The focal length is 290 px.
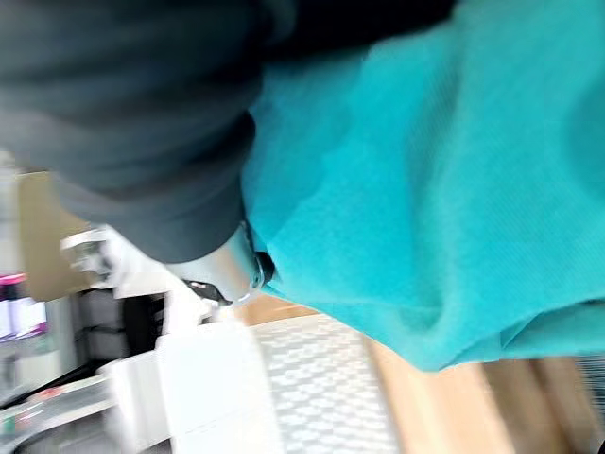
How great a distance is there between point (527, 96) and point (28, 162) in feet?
0.452

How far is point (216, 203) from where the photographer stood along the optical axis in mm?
94

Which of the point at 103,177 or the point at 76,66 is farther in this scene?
the point at 103,177

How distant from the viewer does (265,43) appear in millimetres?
71

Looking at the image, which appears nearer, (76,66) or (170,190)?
(76,66)

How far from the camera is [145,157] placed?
0.224 feet

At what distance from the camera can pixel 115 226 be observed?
92 mm

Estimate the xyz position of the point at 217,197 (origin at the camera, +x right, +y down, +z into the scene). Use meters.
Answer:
(-0.025, -0.013, 0.092)

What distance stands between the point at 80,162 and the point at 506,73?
0.120 meters

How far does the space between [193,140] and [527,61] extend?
9.8cm

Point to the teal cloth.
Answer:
(425,181)

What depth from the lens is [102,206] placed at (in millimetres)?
83

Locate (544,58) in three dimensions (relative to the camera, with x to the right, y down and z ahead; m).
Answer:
(0.072, -0.052, 0.080)

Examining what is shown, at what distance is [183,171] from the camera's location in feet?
0.252

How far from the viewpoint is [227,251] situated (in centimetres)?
11.2

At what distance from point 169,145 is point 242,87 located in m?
0.022

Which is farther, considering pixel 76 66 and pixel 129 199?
pixel 129 199

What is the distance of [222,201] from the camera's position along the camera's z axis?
0.314ft
